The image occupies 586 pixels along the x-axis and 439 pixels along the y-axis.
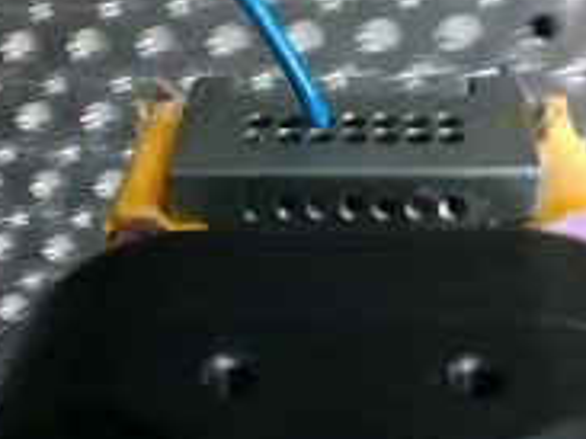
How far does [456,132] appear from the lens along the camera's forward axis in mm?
127

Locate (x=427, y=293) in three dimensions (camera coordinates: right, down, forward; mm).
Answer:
(12, 6, 84)

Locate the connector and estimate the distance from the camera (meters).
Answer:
(357,149), 0.125 meters

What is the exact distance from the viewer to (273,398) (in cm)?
7.4

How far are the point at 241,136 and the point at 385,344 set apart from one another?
56mm

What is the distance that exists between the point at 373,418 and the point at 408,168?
5.4 centimetres

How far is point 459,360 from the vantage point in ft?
0.252

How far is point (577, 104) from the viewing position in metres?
0.237

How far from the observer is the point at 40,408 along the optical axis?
0.254 ft

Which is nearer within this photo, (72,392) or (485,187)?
(72,392)

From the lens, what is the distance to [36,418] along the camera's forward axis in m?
0.077

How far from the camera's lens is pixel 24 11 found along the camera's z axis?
26.4 centimetres

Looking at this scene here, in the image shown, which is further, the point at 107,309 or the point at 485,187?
the point at 485,187

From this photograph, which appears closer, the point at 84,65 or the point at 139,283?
the point at 139,283

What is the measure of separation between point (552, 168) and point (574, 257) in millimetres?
42

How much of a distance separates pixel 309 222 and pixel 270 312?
0.144 ft

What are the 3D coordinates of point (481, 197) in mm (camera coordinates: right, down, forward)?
(24, -3, 121)

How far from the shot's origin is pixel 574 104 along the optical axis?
0.237 metres
